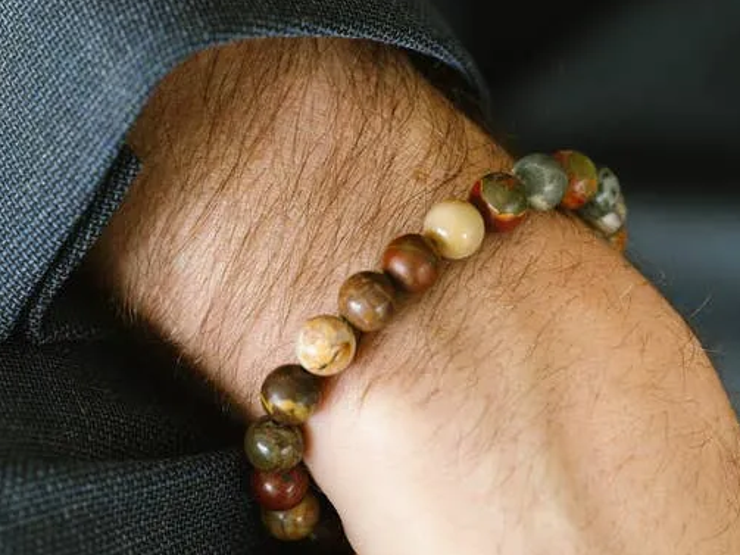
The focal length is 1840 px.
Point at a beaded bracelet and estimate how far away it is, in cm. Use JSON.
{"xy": [384, 301], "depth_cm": 24.5}
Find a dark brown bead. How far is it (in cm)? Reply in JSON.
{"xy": [290, 393], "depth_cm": 24.5}
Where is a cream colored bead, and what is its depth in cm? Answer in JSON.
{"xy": [455, 228], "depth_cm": 25.2}
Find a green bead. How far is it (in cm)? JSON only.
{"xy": [606, 205], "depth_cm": 27.4}
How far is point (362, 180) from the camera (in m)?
0.258
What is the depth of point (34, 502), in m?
0.235
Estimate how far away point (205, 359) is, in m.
0.259
